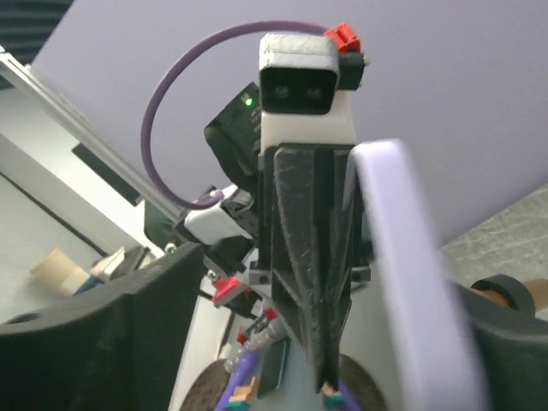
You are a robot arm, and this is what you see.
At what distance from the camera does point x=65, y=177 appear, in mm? 3127
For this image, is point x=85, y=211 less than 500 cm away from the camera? yes
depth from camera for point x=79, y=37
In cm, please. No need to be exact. 76
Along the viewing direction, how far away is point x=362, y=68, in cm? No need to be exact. 20
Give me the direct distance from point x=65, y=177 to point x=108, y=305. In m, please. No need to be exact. 3.46
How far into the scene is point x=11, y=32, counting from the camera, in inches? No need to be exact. 109
